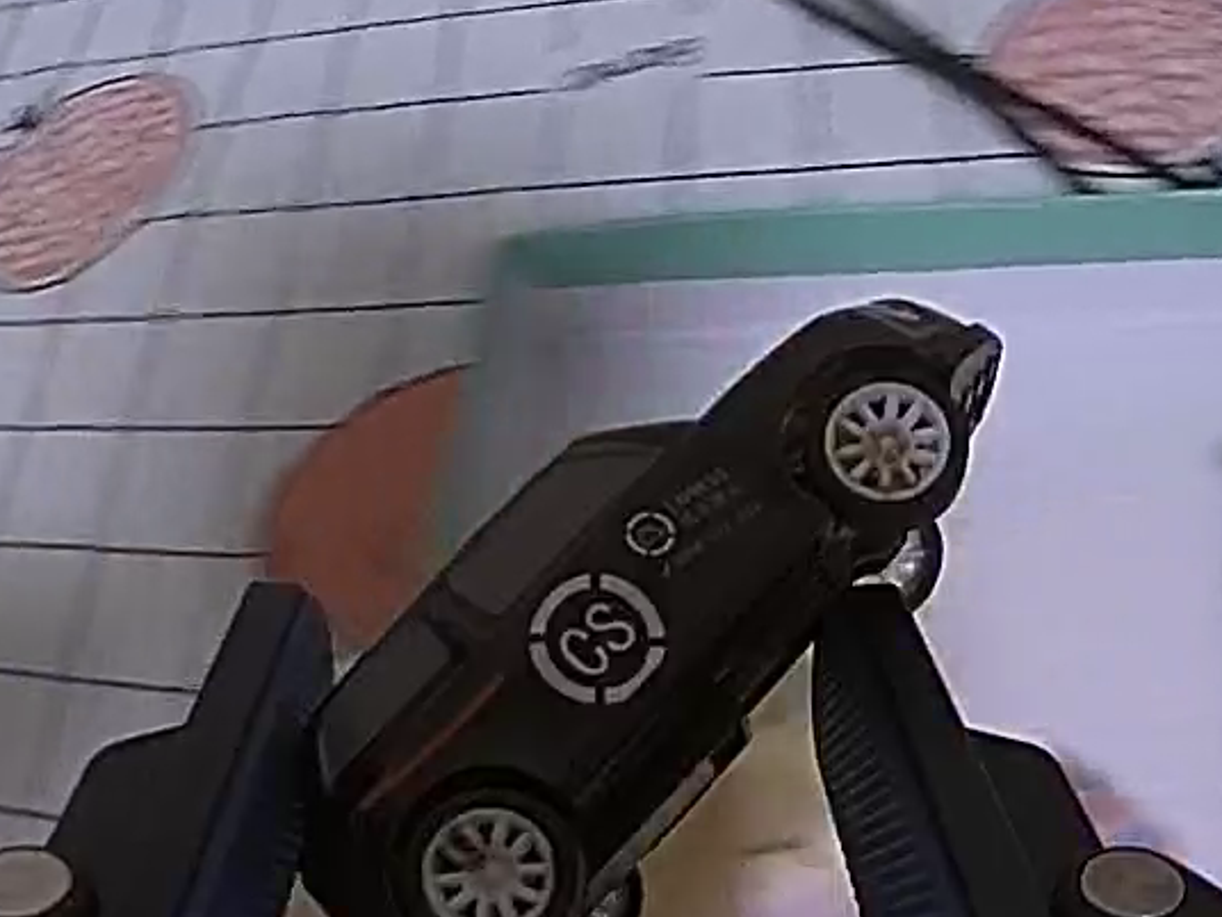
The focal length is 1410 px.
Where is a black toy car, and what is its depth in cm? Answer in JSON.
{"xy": [589, 655], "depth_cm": 10.2}
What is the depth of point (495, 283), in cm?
25.8
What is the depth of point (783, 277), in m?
0.26
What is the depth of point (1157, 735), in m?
0.20
